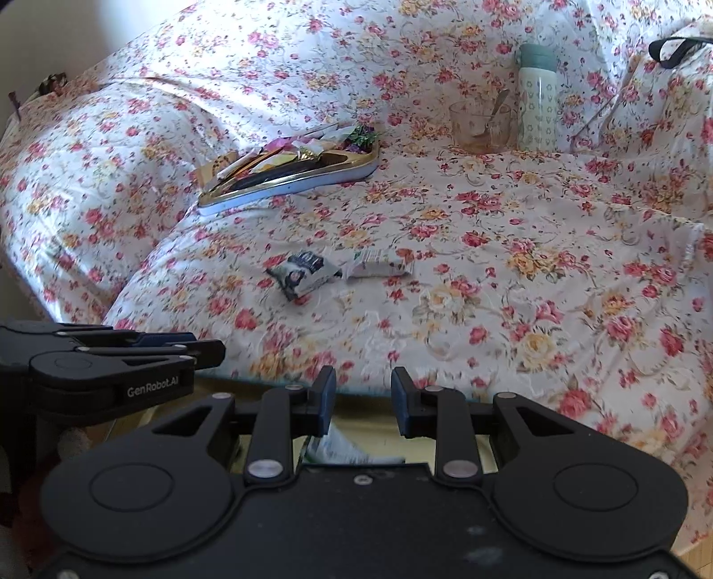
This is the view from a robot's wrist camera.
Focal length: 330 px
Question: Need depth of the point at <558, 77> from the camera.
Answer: It's roughly 37.9 centimetres from the lens.

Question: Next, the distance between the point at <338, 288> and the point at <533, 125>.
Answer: Roughly 38.5 centimetres.

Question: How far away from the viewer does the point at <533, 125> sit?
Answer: It's about 40.8 centimetres away.

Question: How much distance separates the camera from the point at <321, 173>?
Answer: Around 43.3 centimetres.

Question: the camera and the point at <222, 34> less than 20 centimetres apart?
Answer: no

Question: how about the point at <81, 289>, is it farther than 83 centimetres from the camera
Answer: no

